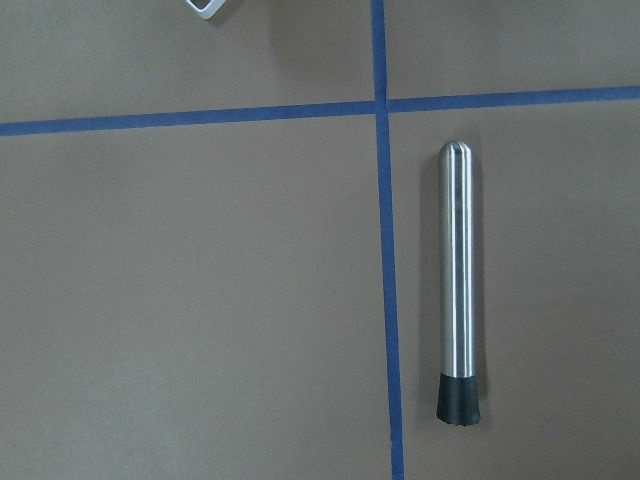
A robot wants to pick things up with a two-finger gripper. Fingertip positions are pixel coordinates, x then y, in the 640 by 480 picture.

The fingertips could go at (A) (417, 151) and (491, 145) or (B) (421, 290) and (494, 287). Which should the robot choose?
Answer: B

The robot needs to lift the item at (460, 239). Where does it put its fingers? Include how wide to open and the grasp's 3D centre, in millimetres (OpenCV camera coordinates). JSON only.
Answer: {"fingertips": [[422, 290], [494, 291]], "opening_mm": 55, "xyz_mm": [106, 37, 360]}

